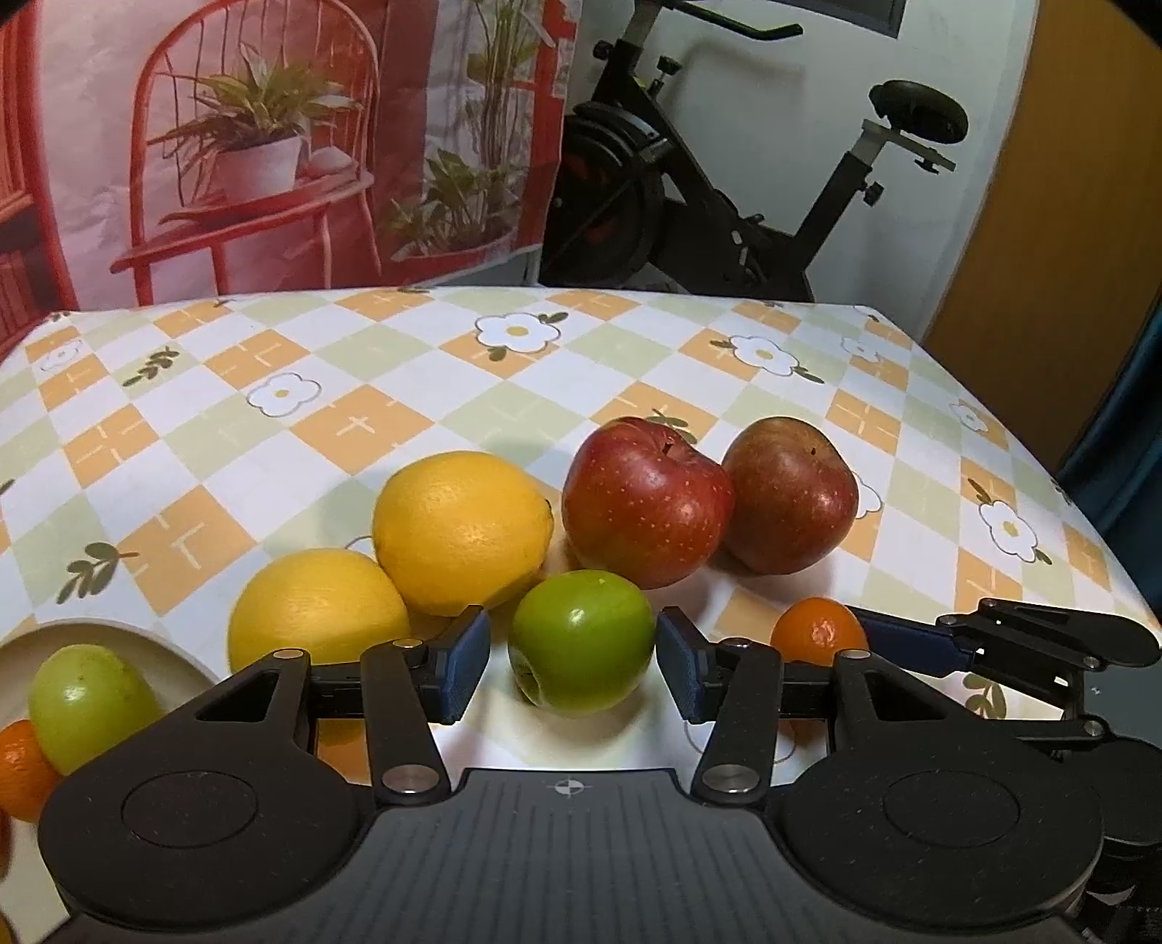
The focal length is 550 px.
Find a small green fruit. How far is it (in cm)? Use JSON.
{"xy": [582, 630], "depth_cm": 14.0}
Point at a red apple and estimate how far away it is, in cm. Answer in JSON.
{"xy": [647, 506], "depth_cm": 17.6}
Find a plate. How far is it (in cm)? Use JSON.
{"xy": [151, 653], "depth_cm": 13.3}
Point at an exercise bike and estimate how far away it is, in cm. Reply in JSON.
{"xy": [615, 221], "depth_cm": 120.3}
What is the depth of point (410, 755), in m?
0.067
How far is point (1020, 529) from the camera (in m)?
0.278
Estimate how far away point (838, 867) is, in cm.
4.3
